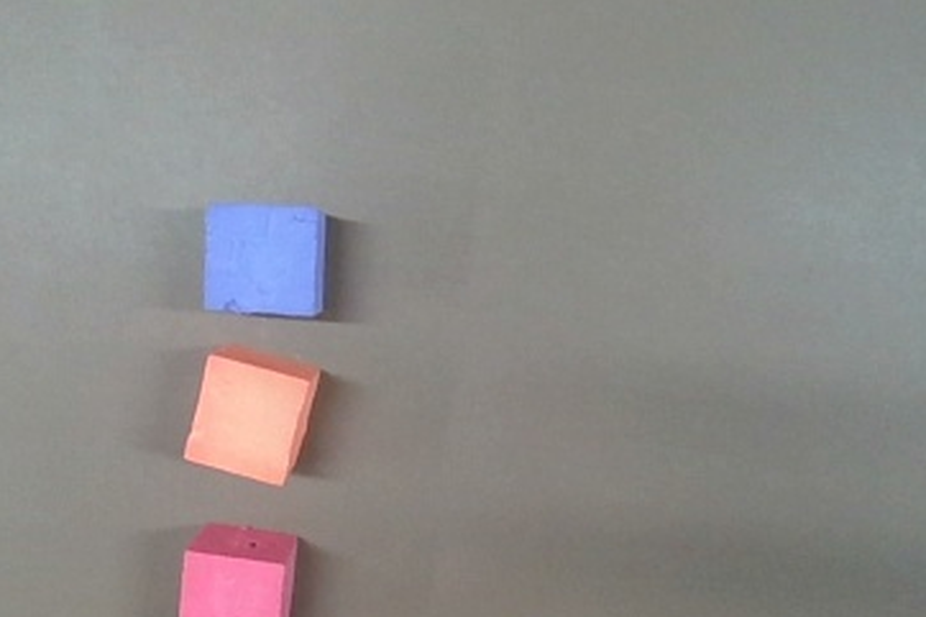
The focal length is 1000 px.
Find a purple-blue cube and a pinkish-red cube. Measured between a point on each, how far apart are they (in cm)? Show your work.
Purple-blue cube: pixel (264, 257), depth ≈ 54.6 cm
Pinkish-red cube: pixel (239, 592), depth ≈ 58.0 cm
Gap in the image plane ≈ 19.0 cm
Depth gap = 58.0 − 54.6 = 3.4 cm
Straight-line distance = √(gap in the image plane² + depth gap²) = √(19.0² + 3.4²) = 19.3 cm
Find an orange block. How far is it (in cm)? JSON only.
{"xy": [254, 418], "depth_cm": 56.4}
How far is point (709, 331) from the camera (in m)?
0.592
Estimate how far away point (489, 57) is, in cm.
57.4
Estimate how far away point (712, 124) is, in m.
0.572
